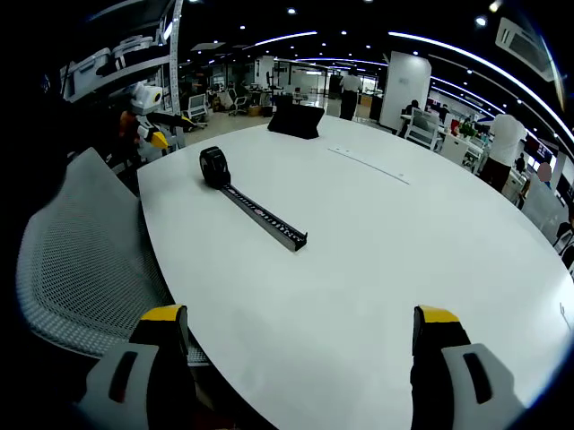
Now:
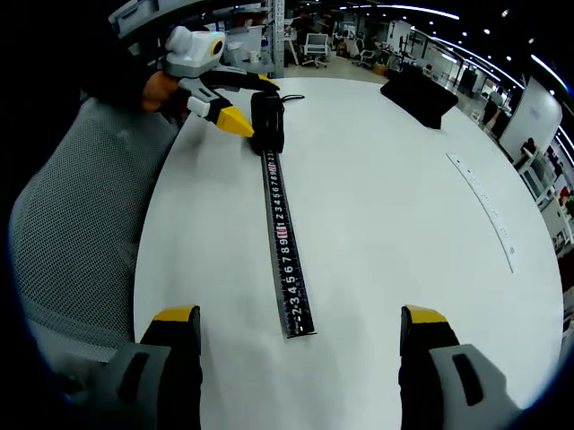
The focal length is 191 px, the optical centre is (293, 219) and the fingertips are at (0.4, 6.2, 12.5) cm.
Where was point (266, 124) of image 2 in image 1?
[214, 169]
